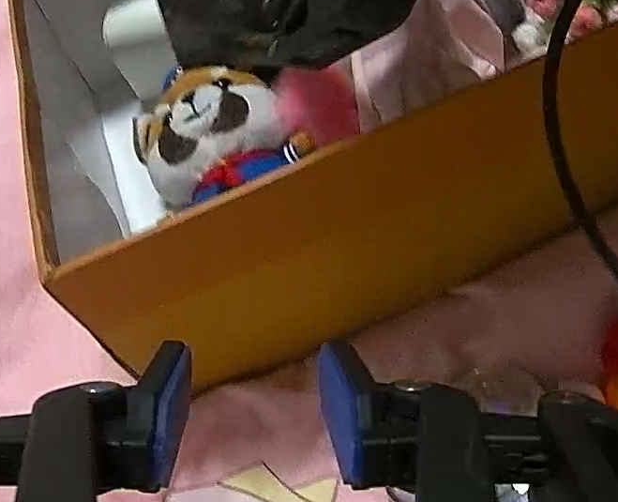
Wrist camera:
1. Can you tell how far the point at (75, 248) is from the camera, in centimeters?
Approx. 24.1 cm
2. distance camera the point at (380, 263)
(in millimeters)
Approx. 255 mm
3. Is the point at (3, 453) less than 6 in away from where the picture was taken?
Yes
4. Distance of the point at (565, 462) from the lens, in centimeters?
Approx. 8.2 cm
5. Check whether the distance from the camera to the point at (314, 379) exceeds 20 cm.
Yes
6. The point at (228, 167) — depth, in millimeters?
Approx. 289 mm
